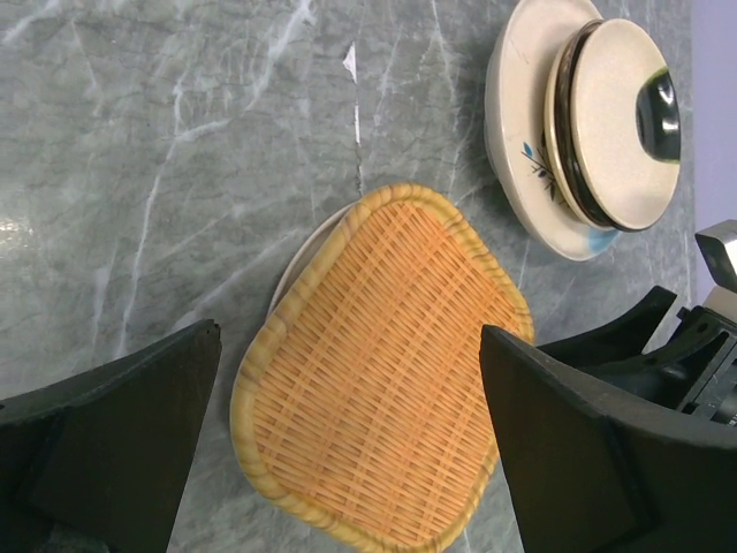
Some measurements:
Prompt: how far is it the spot at [52, 381] to the spot at [476, 180]
A. 193 mm
B. 125 mm
C. 299 mm
Response: C. 299 mm

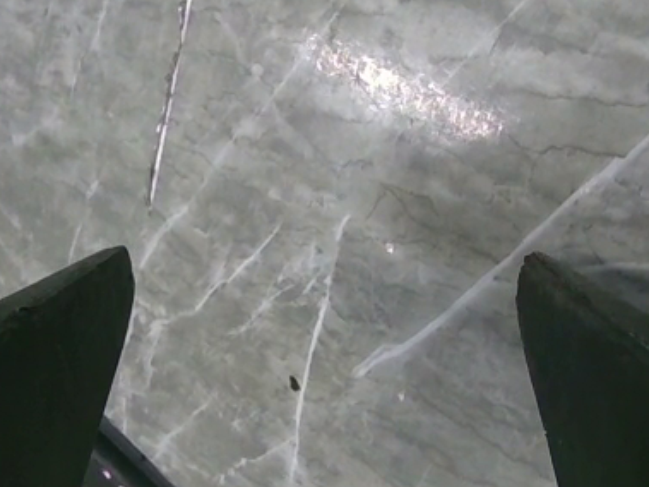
Prompt: how far is it the spot at [206, 67] to the spot at [12, 83]
A. 327 mm
B. 116 mm
C. 195 mm
D. 69 mm
Response: B. 116 mm

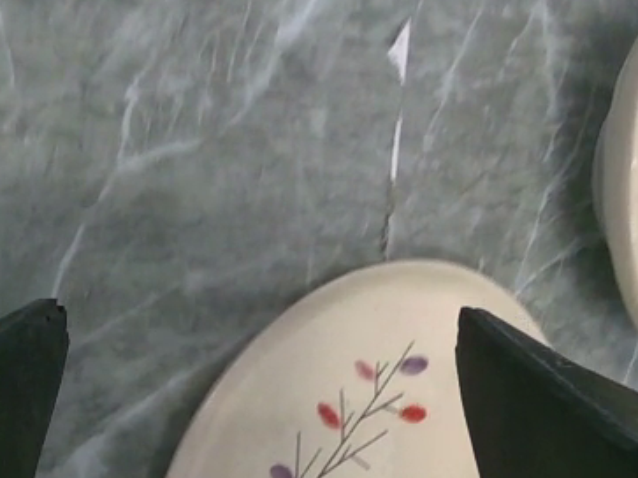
Prompt: how far is it the spot at [173, 210] to the spot at [2, 410]
A. 118 mm
B. 253 mm
Response: A. 118 mm

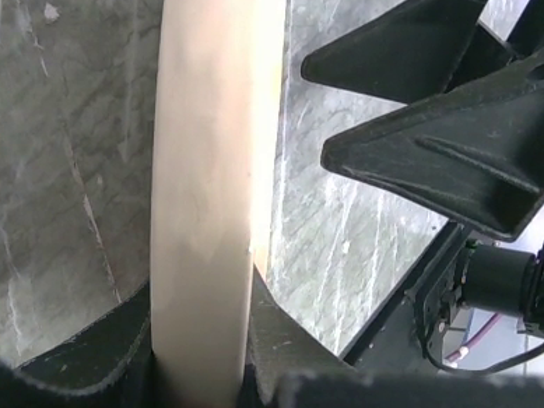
Prompt: how far is it the spot at [7, 302] to the spot at [147, 405]
A. 259 mm
B. 59 mm
C. 124 mm
Response: C. 124 mm

